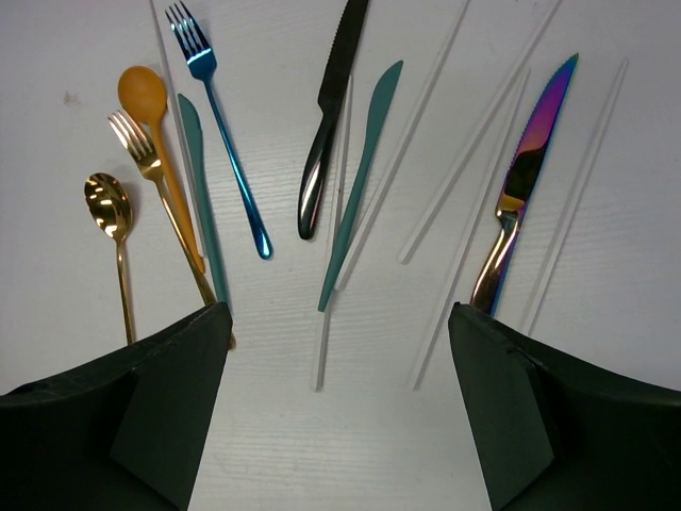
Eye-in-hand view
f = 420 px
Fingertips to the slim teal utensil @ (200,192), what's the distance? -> 22.2 centimeters away.
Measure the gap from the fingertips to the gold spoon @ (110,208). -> The gold spoon @ (110,208) is 26.3 centimeters away.
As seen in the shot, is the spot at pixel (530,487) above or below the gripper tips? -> In the shot, the spot at pixel (530,487) is below the gripper tips.
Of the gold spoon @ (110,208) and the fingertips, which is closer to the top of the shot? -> The gold spoon @ (110,208) is nearer the top of the shot than the fingertips.
